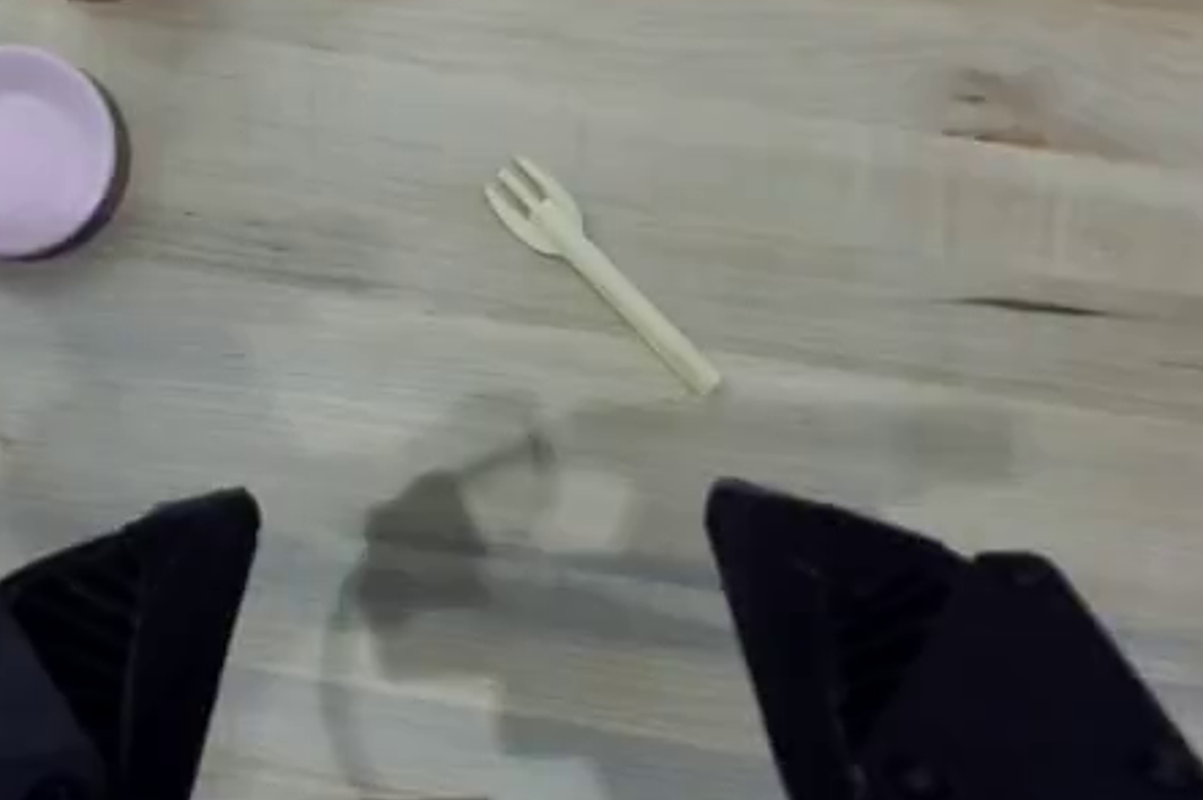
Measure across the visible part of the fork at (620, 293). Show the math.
Actual span: about 11.3 cm
Edges: (498, 171), (715, 388)
Span in the image = sqrt((715 - 498)^2 + (388 - 171)^2) = 307 px
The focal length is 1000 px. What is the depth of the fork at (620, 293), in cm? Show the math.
Distance from the camera = focal length * actual span / span in the image = 1000 * 11.3 / 307 = 36.8 cm
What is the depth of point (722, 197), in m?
0.369
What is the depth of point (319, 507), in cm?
37.4
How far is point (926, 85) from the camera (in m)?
0.367
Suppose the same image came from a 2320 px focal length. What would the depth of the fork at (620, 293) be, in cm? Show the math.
Distance from the camera = focal length * actual span / span in the image = 2320 * 11.3 / 307 = 85.4 cm
